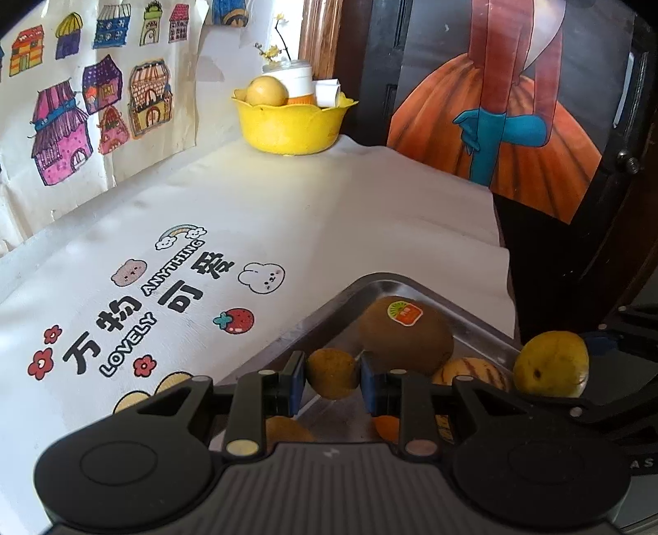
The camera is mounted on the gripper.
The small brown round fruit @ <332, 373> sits 140 mm from the camera.
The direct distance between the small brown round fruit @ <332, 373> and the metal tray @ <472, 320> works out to 143 mm.
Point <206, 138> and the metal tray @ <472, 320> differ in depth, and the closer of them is the metal tray @ <472, 320>.
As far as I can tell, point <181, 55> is 305 mm from the camera.
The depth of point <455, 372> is 159 mm.
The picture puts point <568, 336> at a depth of 146 mm.
